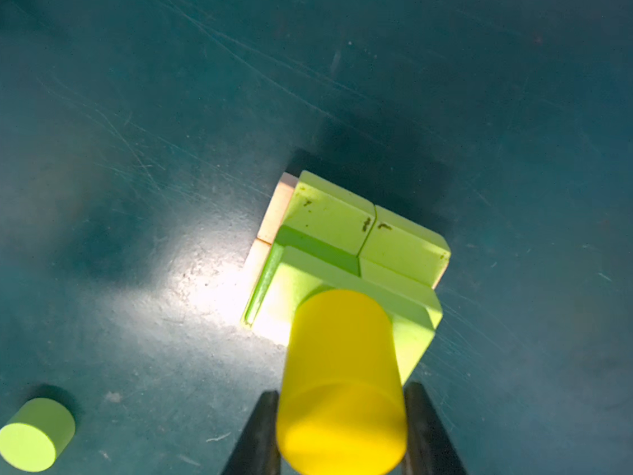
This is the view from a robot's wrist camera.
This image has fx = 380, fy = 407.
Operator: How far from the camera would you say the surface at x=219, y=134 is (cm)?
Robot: 15.3
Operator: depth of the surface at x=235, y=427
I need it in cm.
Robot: 21.2
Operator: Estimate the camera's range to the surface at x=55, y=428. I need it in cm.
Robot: 20.7
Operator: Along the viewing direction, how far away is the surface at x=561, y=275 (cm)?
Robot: 16.6
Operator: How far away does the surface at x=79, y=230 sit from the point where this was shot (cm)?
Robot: 17.4
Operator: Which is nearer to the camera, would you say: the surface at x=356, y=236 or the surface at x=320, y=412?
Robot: surface at x=320, y=412
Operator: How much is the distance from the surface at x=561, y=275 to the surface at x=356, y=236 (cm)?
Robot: 10.0
